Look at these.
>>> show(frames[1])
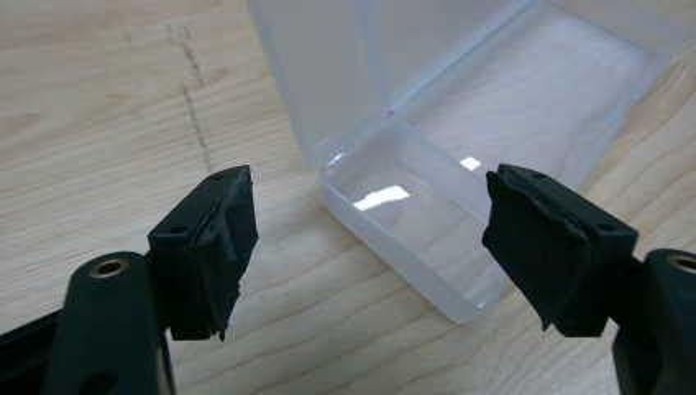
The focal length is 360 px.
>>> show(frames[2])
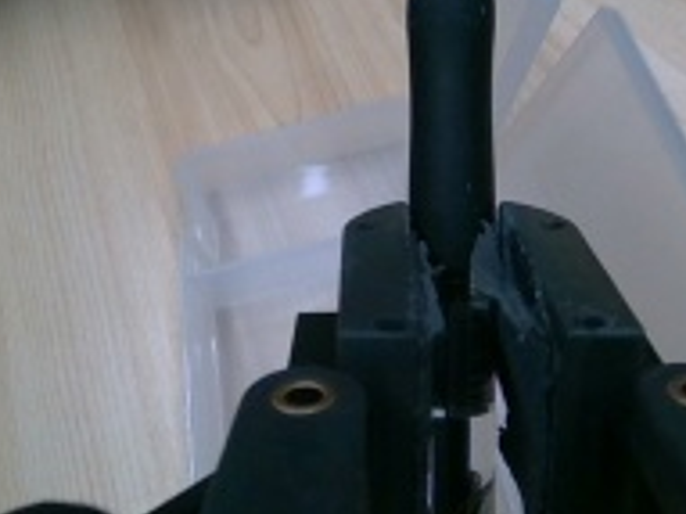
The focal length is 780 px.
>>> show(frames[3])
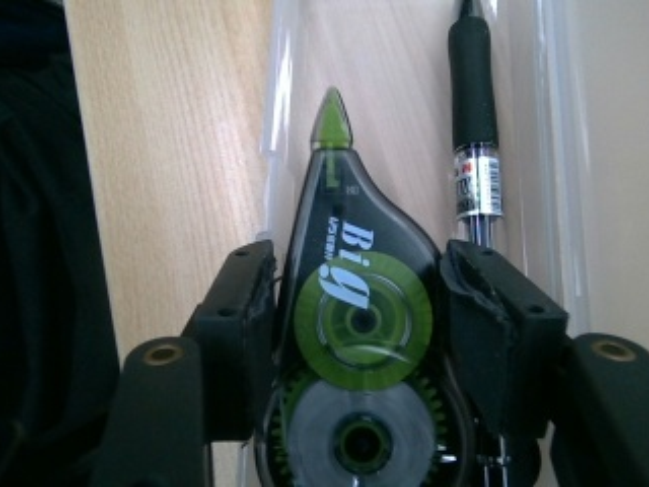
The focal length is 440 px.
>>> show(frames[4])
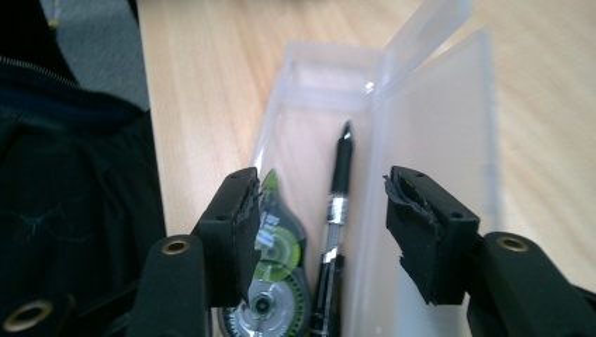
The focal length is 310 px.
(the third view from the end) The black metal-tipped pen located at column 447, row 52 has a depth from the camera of 0.09 meters.
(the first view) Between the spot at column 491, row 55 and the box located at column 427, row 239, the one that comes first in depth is the box located at column 427, row 239.
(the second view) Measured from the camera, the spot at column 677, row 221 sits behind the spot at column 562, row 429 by 0.13 meters.
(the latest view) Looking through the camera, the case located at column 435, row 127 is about 0.21 meters away.
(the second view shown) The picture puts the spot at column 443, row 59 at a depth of 0.09 meters.
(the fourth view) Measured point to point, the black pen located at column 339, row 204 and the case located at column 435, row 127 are 0.09 meters apart.
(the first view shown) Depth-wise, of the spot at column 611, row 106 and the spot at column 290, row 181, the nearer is the spot at column 290, row 181.
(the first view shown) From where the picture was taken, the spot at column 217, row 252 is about 0.07 meters away.
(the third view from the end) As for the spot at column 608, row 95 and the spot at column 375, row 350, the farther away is the spot at column 608, row 95.
